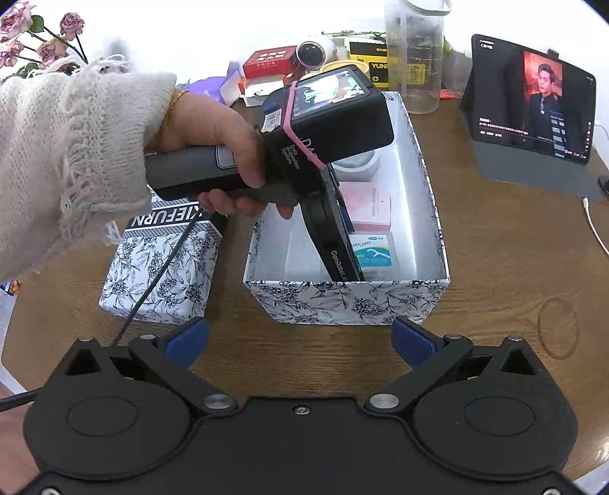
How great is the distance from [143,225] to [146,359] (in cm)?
35.7

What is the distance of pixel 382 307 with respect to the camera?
0.229 metres

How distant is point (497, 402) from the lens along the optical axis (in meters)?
0.048

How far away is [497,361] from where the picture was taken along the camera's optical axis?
0.067 m

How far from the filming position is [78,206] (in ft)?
0.434

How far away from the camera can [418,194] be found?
277 millimetres

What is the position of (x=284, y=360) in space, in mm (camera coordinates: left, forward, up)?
(19, 274, -108)

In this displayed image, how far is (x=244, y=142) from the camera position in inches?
5.99

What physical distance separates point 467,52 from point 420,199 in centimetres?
37.6

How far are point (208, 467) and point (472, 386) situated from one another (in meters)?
0.062

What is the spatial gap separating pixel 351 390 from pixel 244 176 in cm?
21.2

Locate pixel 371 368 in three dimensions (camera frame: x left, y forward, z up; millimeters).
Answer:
(-66, 255, -111)

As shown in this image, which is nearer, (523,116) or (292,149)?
(292,149)

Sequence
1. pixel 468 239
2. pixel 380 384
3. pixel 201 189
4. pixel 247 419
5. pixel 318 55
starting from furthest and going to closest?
pixel 318 55 → pixel 468 239 → pixel 380 384 → pixel 201 189 → pixel 247 419

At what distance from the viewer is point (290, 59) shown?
1.531ft

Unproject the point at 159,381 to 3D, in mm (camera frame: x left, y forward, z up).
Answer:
(39, 64, -34)

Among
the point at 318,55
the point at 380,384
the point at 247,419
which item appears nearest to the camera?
the point at 247,419

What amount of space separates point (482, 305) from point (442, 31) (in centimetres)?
41.4

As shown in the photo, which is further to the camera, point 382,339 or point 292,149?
point 382,339

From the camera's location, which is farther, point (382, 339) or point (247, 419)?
point (382, 339)

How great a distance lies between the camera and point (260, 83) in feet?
1.636

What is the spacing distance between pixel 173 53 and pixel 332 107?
0.679 metres

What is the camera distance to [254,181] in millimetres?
167
